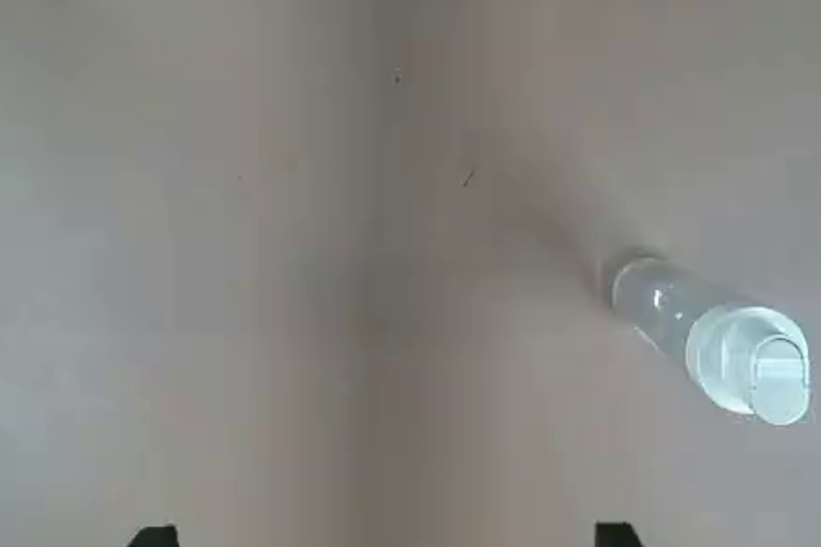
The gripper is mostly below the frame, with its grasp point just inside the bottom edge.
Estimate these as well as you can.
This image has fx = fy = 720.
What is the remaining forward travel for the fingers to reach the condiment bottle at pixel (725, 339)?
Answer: 23.3 cm
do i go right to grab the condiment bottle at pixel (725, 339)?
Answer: yes
